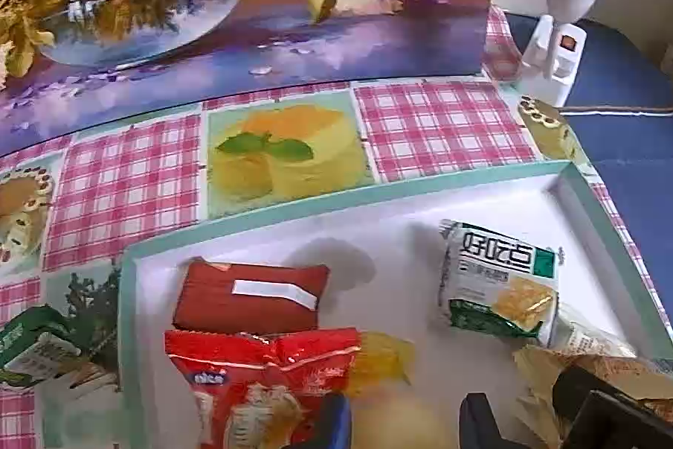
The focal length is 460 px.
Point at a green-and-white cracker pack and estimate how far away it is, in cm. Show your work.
Location: (500, 284)
Edge pixels: (442, 271), (557, 296)
Apparent size = √((557 − 442)² + (296 − 271)²) = 118 px
True size ≈ 6.5 cm
Distance from the camera = focal length × true size / apparent size = 460 × 6.5 / 118 = 25.3 cm
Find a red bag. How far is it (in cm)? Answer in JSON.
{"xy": [253, 403], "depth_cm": 13.7}
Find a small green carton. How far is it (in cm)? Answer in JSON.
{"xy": [24, 356], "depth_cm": 18.3}
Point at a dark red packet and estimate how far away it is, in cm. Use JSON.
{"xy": [248, 295], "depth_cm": 22.4}
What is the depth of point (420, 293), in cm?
26.3
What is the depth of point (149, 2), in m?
0.246
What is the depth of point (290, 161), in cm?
30.0
